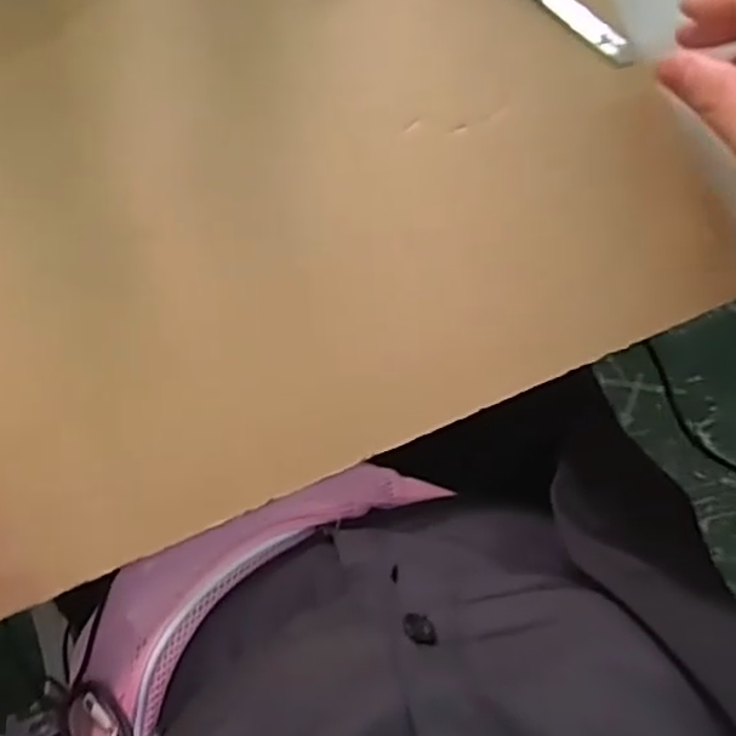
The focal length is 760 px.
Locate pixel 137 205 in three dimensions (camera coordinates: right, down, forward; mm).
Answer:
(-128, -91, 395)

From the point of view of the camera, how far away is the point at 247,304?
0.418 m

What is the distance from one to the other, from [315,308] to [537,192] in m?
0.126

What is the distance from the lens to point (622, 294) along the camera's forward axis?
400mm

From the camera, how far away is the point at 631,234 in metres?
0.397

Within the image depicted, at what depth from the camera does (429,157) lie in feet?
1.299

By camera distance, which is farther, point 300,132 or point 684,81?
point 300,132

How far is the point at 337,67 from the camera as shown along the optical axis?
1.275ft

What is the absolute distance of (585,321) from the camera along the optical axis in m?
0.403

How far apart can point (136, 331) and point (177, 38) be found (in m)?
0.161

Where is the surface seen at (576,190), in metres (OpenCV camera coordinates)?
(0.096, -0.088, 0.394)

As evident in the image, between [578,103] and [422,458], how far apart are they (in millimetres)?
219

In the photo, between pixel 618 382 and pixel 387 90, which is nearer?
pixel 387 90

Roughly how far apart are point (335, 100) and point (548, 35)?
10.5 centimetres

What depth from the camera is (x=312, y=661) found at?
253 millimetres

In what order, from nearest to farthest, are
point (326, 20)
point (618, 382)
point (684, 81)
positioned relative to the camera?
point (684, 81), point (326, 20), point (618, 382)

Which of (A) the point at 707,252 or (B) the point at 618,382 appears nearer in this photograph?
(A) the point at 707,252

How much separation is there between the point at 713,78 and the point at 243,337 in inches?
9.66

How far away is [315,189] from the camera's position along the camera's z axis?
1.329 feet

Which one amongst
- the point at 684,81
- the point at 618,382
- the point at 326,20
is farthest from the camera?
the point at 618,382

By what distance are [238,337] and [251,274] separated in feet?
0.120

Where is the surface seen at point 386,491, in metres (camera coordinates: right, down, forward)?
(0.005, 0.072, 0.477)

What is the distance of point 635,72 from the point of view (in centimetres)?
38.5
